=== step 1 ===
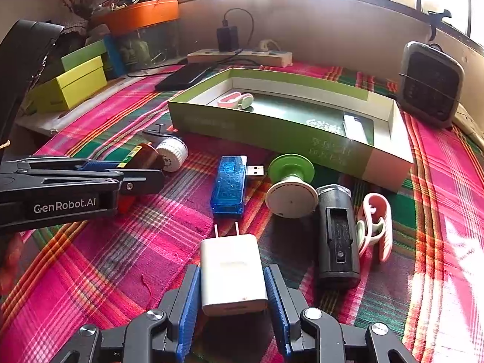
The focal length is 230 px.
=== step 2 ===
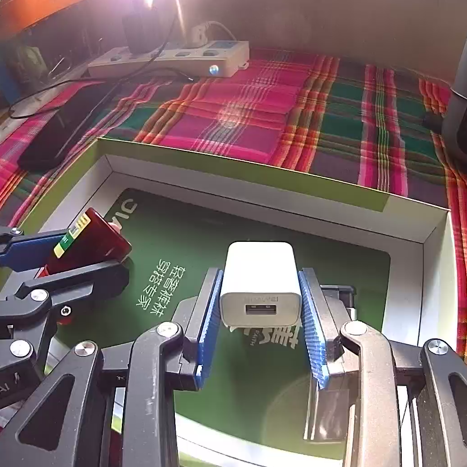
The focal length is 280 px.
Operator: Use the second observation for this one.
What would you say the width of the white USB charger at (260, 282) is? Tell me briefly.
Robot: 3.1 cm wide.
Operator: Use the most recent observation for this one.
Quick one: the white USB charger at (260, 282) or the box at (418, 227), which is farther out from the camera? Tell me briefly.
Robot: I think the box.
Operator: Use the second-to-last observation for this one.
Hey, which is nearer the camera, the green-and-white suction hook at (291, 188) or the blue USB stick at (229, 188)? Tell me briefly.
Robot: Should be the green-and-white suction hook.
